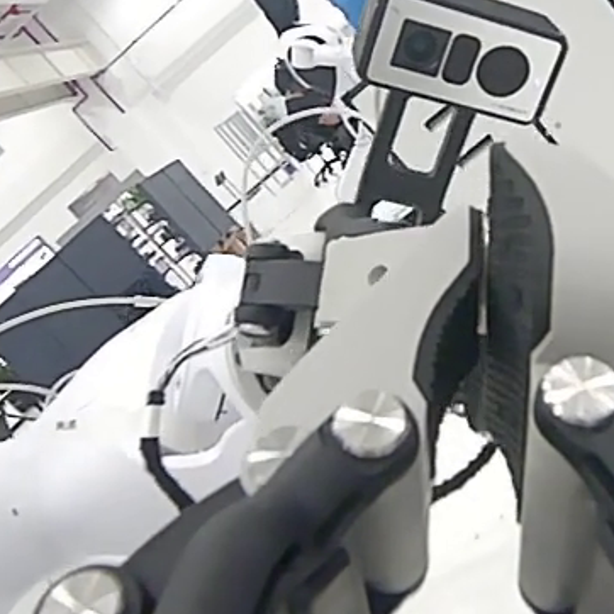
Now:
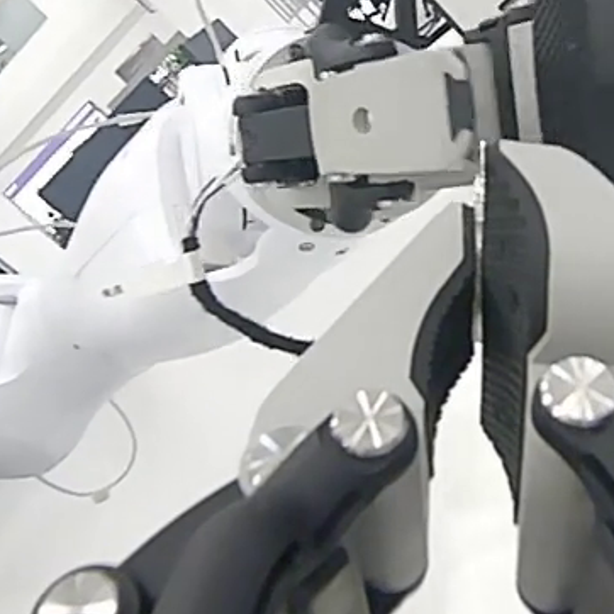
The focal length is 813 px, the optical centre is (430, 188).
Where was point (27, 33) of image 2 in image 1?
out of view
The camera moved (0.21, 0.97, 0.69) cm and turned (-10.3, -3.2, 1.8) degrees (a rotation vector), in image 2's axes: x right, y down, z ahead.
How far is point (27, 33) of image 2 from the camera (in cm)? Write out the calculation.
In image 1: out of view, so can't triangulate
Depth by eye ≈ 609.9 cm
